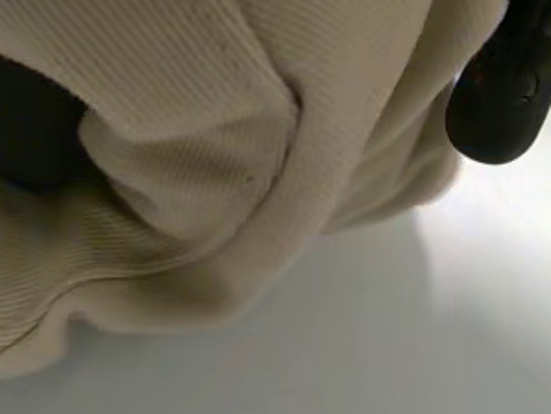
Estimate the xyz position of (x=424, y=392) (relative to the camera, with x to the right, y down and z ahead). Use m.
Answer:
(0.065, 0.080, 0.326)

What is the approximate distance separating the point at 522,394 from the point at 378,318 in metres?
0.072

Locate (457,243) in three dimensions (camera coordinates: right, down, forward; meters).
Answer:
(0.098, 0.019, 0.396)

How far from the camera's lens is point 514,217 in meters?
0.412

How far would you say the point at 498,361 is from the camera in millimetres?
337

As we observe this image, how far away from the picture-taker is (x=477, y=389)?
0.326 m

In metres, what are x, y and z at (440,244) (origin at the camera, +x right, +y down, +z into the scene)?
(0.089, 0.020, 0.395)

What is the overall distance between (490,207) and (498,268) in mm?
48

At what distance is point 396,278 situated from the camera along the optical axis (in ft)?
1.234

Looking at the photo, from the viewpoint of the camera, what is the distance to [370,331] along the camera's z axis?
0.351 meters

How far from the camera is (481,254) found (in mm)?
389

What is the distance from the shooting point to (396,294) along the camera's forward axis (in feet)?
1.209

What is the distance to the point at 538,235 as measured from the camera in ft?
1.311

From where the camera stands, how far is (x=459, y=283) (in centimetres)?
37.4
